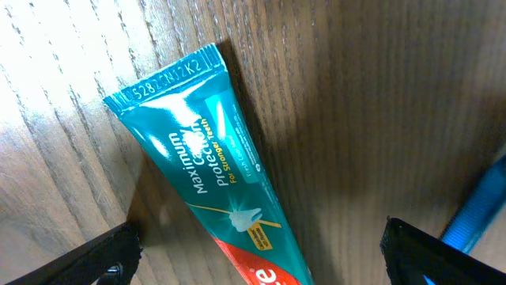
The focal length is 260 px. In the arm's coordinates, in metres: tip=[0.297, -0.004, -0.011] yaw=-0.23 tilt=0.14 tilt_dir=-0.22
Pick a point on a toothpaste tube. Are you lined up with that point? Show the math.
Toothpaste tube: pixel (178, 111)
Where the gripper would land: (252, 234)
Gap right in the image ≈ -0.021 m
Gap up in the image ≈ 0.049 m
Image right, in the arm's axes = (cos(yaw), sin(yaw)) = (cos(-0.23), sin(-0.23)) = (0.974, -0.228)
Image up, in the arm's axes = (-sin(yaw), cos(yaw)) = (0.228, 0.974)
Move = gap right · image right + gap up · image up = -0.021 · (0.974, -0.228) + 0.049 · (0.228, 0.974) = (-0.009, 0.053) m
Target = tip + move = (0.297, -0.004) + (-0.009, 0.053) = (0.288, 0.049) m
Length of the move = √((-0.009)² + 0.053²) = 0.054 m
Lined up (within 0.02 m)? 0.054 ≥ 0.02, so no
